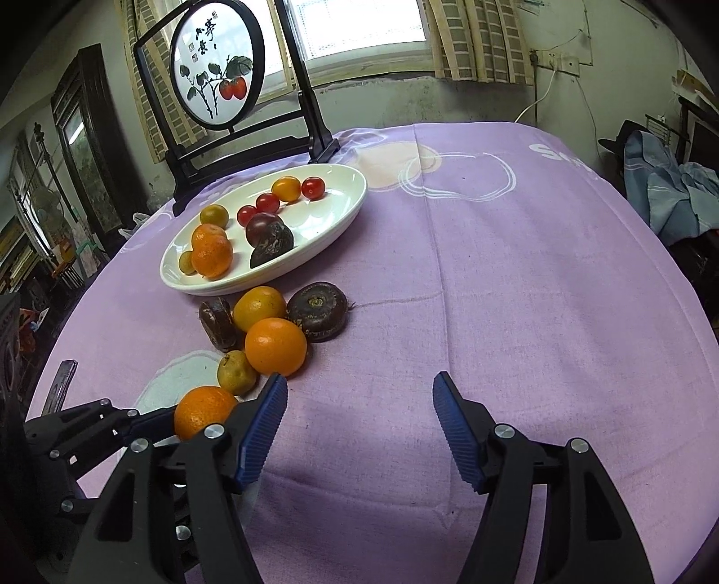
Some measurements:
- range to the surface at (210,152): 1.046 m
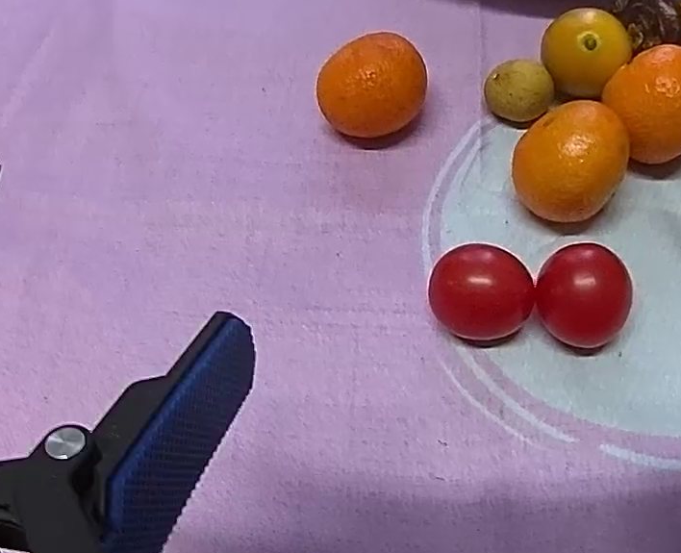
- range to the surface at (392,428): 0.171 m
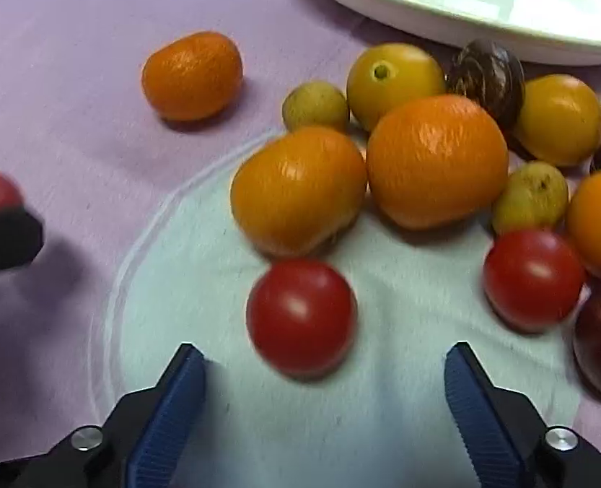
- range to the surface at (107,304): 0.140 m
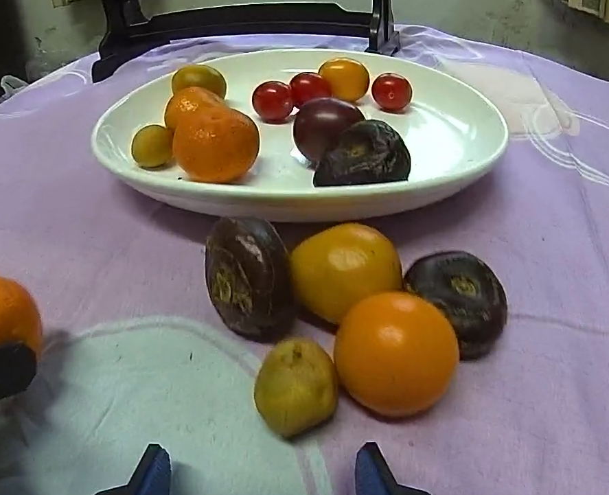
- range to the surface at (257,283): 0.135 m
